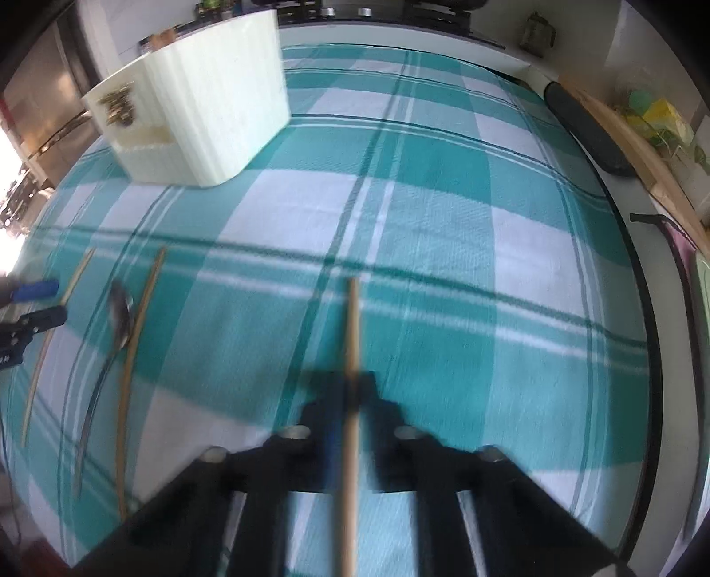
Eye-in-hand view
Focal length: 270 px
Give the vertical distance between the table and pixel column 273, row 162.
About 0.0 inches
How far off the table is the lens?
About 5.2 inches
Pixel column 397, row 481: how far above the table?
About 1.8 inches
